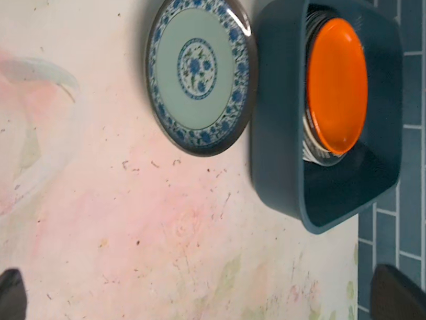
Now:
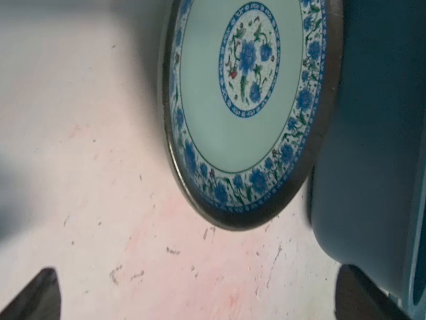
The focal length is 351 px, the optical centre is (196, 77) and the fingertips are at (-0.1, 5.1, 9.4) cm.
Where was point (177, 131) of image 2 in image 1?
[154, 95]
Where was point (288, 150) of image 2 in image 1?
[226, 124]
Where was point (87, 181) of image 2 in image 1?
[112, 112]
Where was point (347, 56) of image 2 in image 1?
[262, 72]
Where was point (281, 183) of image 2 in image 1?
[220, 140]
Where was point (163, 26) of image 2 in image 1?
[145, 45]
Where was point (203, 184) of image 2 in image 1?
[169, 126]
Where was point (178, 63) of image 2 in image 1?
[154, 63]
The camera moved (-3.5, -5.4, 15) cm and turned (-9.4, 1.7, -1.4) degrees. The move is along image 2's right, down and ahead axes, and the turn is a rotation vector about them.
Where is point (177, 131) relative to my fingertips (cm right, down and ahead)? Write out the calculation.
In image 1: (154, 95)
Lens distortion: small
Without the rotation = (154, 95) rotated by (9.4, -1.7, 1.4) degrees = (143, 36)
Parallax in y = 36 − 131 = -95 px
Pixels from centre = 36 − 77 = -41 px
Depth = (focal length × move down − pixels from centre × move ahead) ÷ parallax = (351 × (-5.4) − (-41) × 15) ÷ (-95) = (-1895.4 − (-615)) ÷ (-95) = -1280.4 ÷ (-95) = 13.5 cm
Right of the camera ≈ -0.7 cm
Down from the camera ≈ 1.9 cm
From the fingertips = (right, down, depth) − fingertips = (-0.7, 1.9, 13.5) − (-0.1, 5.1, 9.4) = (-0.6, -3.2, 4.1) cm
Between the fingers? no
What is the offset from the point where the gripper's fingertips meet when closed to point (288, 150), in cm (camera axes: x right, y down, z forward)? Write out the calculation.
In image 1: (226, 124)
Lens distortion: small
Without the rotation = (226, 124) rotated by (9.4, -1.7, 1.4) degrees = (215, 67)
Parallax in y = 67 − 150 = -83 px
Pixels from centre = 67 − 77 = -10 px
Depth = (focal length × move down − pixels from centre × move ahead) ÷ parallax = (351 × (-5.4) − (-10) × 15) ÷ (-83) = (-1895.4 − (-150)) ÷ (-83) = -1745.4 ÷ (-83) = 21.0 cm
Right of the camera ≈ 5.5 cm
Down from the camera ≈ 4.1 cm
From the fingertips = (right, down, depth) − fingertips = (5.5, 4.1, 21.0) − (-0.1, 5.1, 9.4) = (5.6, -1.0, 11.6) cm
Between the fingers? no
